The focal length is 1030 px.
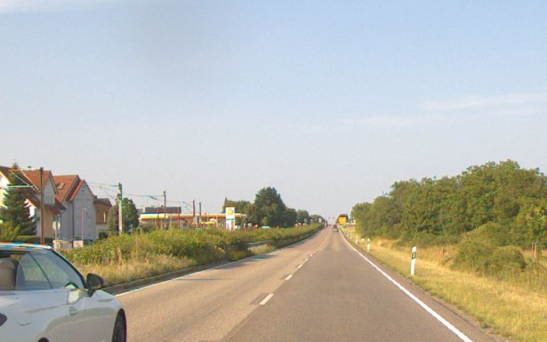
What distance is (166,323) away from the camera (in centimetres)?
1769

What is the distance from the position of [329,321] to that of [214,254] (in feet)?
103

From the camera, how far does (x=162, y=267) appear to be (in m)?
35.4

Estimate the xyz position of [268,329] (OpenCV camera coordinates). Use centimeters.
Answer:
(-8, 245, 1668)

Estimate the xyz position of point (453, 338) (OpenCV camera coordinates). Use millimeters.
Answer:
(2695, 2384, 15156)

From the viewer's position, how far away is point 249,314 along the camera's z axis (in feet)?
64.4

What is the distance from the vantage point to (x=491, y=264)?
47.5 m

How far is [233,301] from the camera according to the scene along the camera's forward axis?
77.2ft

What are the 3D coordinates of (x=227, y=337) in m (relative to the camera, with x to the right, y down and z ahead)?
(-0.68, 2.37, 15.42)

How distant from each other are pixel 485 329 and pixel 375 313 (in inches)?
115

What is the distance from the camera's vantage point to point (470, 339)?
15.1m

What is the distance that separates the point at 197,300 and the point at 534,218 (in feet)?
182

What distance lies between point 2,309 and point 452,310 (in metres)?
15.8

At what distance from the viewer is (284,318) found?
18.8 meters

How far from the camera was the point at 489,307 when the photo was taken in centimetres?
2215

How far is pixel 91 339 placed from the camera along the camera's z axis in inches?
368
